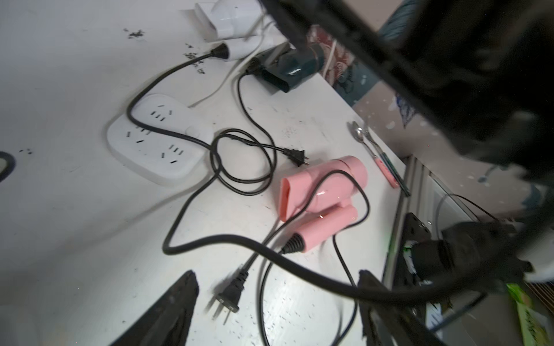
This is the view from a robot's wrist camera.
Query: If the black plug @ x=295, y=155 and the white power strip @ x=162, y=156 swapped places, would the black plug @ x=295, y=155 end up farther from the camera than it is now? Return JSON.
Result: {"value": "no"}
Query: If the white power strip @ x=162, y=156 and the black plug @ x=295, y=155 exchange spots in this image, where does the black plug @ x=295, y=155 sit relative to the white power strip @ x=162, y=156, left or right? Return JSON.
Result: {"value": "left"}
Query: To move the view from the white power strip @ x=162, y=156 over to the black plug @ x=295, y=155, should the frame pan left or right? Return JSON.
Result: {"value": "right"}
